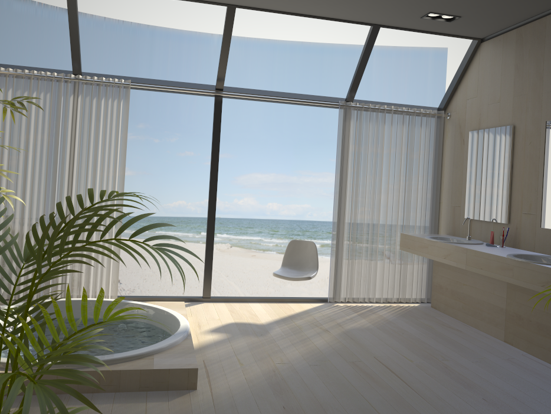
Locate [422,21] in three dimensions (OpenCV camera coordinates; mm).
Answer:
(1328, -1677, 4632)

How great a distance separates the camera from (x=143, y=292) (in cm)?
1515

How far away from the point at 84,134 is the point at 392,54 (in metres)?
12.4

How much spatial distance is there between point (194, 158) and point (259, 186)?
2089 mm

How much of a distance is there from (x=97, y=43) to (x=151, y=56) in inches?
58.8

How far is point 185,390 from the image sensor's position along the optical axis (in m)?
3.06

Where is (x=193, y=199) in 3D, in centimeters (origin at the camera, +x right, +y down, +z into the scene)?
(-241, -23, 1536)

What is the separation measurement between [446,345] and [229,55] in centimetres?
1270

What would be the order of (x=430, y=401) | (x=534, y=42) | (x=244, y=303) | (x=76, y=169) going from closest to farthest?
(x=430, y=401), (x=534, y=42), (x=76, y=169), (x=244, y=303)

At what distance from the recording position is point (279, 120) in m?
15.6

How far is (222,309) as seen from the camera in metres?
4.98

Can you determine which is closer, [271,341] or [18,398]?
[18,398]

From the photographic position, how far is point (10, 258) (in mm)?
4780

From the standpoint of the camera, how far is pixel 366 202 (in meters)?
5.49

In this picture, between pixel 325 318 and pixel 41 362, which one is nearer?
pixel 41 362

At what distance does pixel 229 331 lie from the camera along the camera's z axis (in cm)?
430

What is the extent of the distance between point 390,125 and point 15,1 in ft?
38.0

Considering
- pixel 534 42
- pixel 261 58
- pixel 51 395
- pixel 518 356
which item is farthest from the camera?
pixel 261 58

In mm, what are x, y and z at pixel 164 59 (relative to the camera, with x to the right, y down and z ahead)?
(-3212, -4258, 14902)

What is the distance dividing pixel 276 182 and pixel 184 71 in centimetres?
423

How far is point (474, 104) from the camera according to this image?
515cm

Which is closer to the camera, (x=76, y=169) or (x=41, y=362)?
(x=41, y=362)

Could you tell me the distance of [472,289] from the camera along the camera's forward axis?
4.87 m
